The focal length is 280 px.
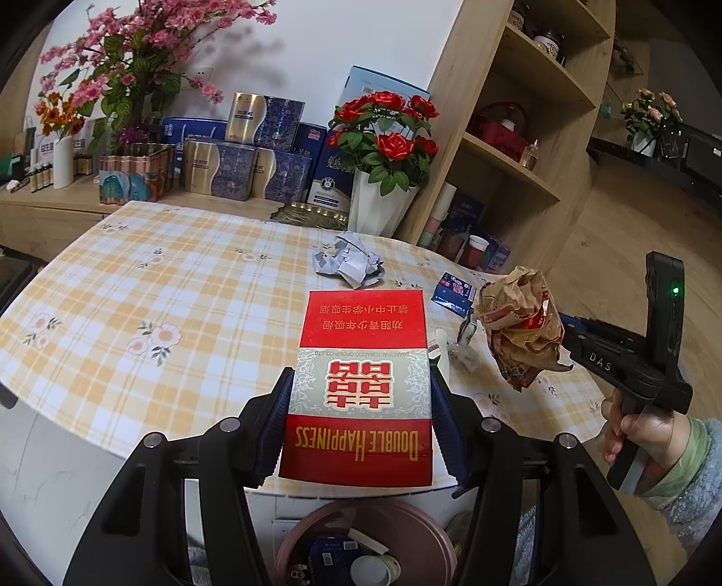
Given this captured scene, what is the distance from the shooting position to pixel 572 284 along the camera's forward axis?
2.317 feet

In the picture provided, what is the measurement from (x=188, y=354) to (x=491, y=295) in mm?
314

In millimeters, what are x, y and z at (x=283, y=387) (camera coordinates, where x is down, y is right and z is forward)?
(33, -28, 98)

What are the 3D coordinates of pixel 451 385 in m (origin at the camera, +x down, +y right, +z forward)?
(0.120, 0.130, 0.362)

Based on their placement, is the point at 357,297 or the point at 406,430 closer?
the point at 406,430

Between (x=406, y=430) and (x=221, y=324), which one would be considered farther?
(x=221, y=324)

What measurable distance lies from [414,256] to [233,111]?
0.67 meters

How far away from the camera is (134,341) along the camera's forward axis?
23.9cm

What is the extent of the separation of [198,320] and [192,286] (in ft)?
0.24

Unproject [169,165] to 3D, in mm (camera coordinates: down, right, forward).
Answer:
(-400, -561, 612)

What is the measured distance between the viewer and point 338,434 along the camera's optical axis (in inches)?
3.63

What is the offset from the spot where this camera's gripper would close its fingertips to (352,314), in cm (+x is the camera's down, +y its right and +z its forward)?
(-2.8, -0.3, -0.6)

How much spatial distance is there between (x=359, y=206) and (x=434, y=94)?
0.48 m

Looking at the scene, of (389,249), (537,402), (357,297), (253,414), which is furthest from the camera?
(389,249)

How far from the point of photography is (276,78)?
68.6 centimetres

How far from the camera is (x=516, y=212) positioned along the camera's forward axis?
85.3 centimetres

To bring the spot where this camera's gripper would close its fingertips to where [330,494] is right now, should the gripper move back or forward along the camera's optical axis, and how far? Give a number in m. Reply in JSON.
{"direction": "forward", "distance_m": 0.068}

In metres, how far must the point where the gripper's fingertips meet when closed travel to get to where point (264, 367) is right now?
0.20

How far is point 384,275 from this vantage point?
0.56m

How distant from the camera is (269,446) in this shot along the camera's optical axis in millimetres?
74

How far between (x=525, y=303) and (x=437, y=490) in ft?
0.67

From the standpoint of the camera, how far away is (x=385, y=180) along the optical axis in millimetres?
557

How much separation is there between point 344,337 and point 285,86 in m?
0.98

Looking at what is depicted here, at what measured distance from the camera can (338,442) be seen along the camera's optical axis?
9.1 centimetres

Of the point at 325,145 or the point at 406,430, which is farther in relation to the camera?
the point at 325,145

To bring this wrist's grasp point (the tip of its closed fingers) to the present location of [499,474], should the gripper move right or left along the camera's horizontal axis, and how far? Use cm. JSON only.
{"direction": "right", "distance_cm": 3.5}

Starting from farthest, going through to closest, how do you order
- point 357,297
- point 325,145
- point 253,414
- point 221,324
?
point 325,145, point 221,324, point 357,297, point 253,414
